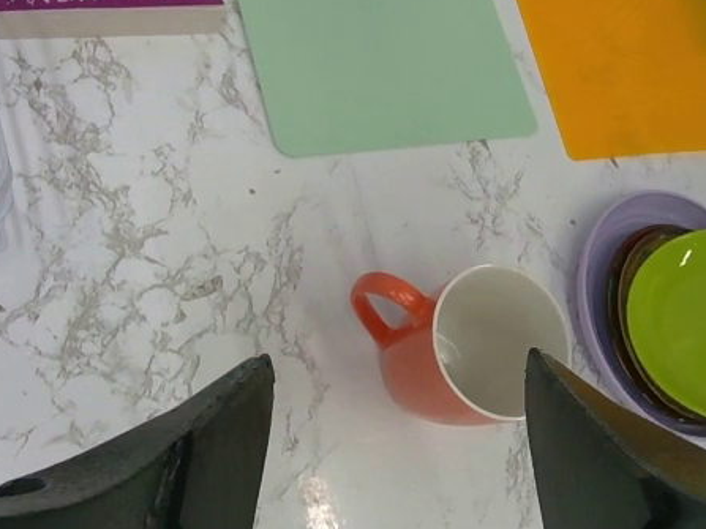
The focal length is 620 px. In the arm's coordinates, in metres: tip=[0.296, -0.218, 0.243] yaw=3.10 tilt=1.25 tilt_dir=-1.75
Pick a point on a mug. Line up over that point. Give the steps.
Mug: pixel (455, 354)
Going straight down, the gripper lands at: (246, 455)
Gap right in the picture ≈ 0.127 m
Gap up in the picture ≈ 0.068 m
Picture right, in the arm's axes = (cos(yaw), sin(yaw)) = (cos(3.10), sin(3.10)) = (-0.999, 0.042)
Picture up, in the arm's axes = (-sin(yaw), cos(yaw)) = (-0.042, -0.999)
Move = gap right × picture right + gap up × picture up = 0.127 × (-0.999, 0.042) + 0.068 × (-0.042, -0.999) = (-0.130, -0.063) m
New position = tip + move = (0.296, -0.218) + (-0.130, -0.063) = (0.166, -0.281) m
Length of the move = √((-0.130)² + (-0.063)²) = 0.144 m
Lined up before the move (within 0.02 m)? 0.144 ≥ 0.02, so no
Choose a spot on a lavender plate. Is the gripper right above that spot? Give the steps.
Lavender plate: pixel (645, 209)
Going straight down, the gripper lands at: (246, 455)
Gap right in the picture ≈ 0.297 m
Gap up in the picture ≈ 0.201 m
Picture right, in the arm's axes = (cos(yaw), sin(yaw)) = (cos(3.10), sin(3.10)) = (-0.999, 0.042)
Picture up, in the arm's axes = (-sin(yaw), cos(yaw)) = (-0.042, -0.999)
Move = gap right × picture right + gap up × picture up = 0.297 × (-0.999, 0.042) + 0.201 × (-0.042, -0.999) = (-0.305, -0.188) m
New position = tip + move = (0.296, -0.218) + (-0.305, -0.188) = (-0.009, -0.406) m
Length of the move = √((-0.305)² + (-0.188)²) = 0.358 m
Lined up (within 0.02 m)? 0.358 ≥ 0.02, so no
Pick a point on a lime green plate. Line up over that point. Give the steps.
Lime green plate: pixel (705, 338)
Going straight down, the gripper lands at: (246, 455)
Gap right in the picture ≈ 0.320 m
Gap up in the picture ≈ 0.090 m
Picture right, in the arm's axes = (cos(yaw), sin(yaw)) = (cos(3.10), sin(3.10)) = (-0.999, 0.042)
Picture up, in the arm's axes = (-sin(yaw), cos(yaw)) = (-0.042, -0.999)
Move = gap right × picture right + gap up × picture up = 0.320 × (-0.999, 0.042) + 0.090 × (-0.042, -0.999) = (-0.323, -0.076) m
New position = tip + move = (0.296, -0.218) + (-0.323, -0.076) = (-0.027, -0.294) m
Length of the move = √((-0.323)² + (-0.076)²) = 0.332 m
Lined up before the move (within 0.02 m)? 0.332 ≥ 0.02, so no
